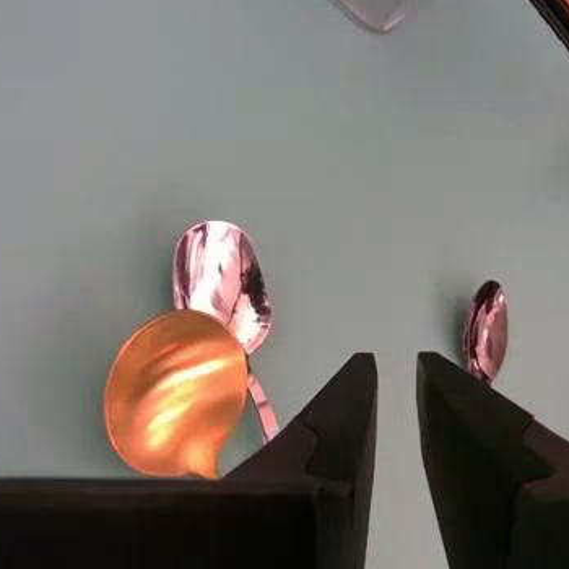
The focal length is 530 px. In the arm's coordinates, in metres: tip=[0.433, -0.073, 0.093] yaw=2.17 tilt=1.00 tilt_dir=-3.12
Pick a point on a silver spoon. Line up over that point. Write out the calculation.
Silver spoon: at (218, 278)
Going straight down, the gripper lands at: (220, 424)
Gap right in the picture ≈ -0.006 m
Gap up in the picture ≈ 0.048 m
Picture right, in the arm's axes = (cos(yaw), sin(yaw)) = (cos(2.17), sin(2.17)) = (-0.564, 0.826)
Picture up, in the arm's axes = (-sin(yaw), cos(yaw)) = (-0.826, -0.564)
Move = gap right × picture right + gap up × picture up = -0.006 × (-0.564, 0.826) + 0.048 × (-0.826, -0.564) = (-0.036, -0.032) m
New position = tip + move = (0.433, -0.073) + (-0.036, -0.032) = (0.397, -0.105) m
Distance to move = √((-0.036)² + (-0.032)²) = 0.048 m
Lined up already (within 0.02 m)? 0.048 ≥ 0.02, so no
